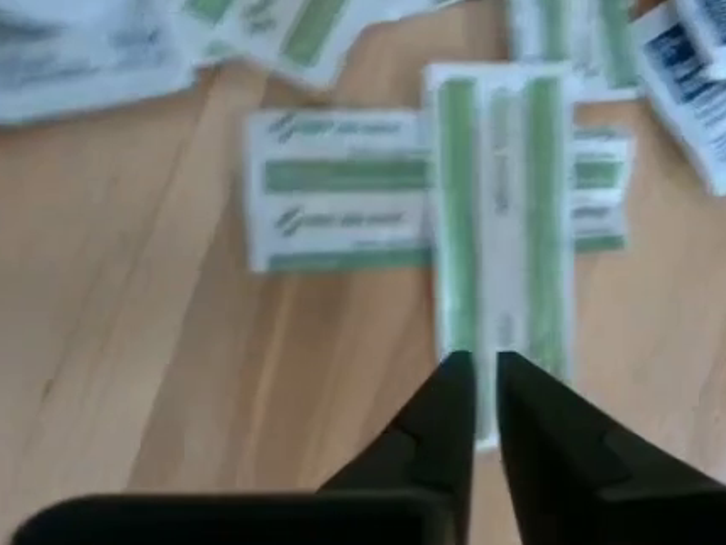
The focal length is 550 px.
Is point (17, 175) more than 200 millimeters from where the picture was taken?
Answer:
Nope.
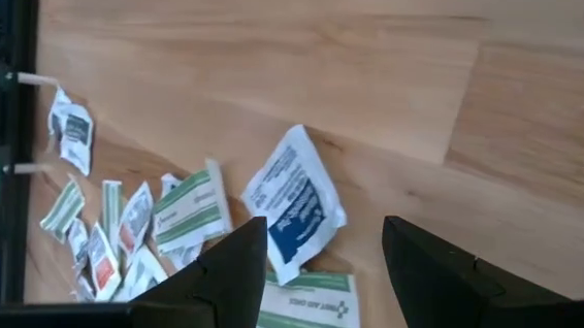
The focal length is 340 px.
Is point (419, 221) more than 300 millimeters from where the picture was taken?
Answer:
Nope.
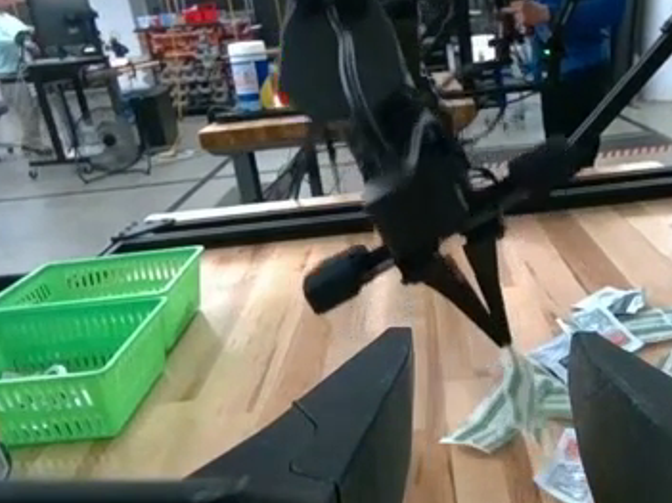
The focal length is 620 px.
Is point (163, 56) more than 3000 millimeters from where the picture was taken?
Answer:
Yep.
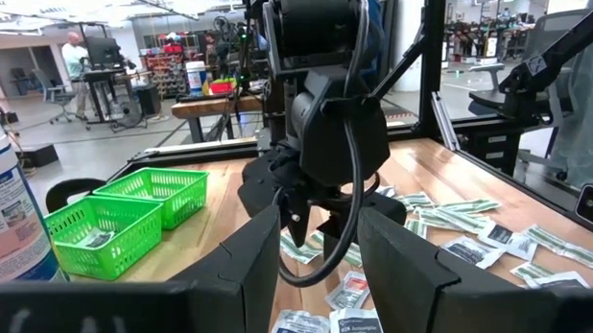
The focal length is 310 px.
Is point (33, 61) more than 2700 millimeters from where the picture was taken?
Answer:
Yep.
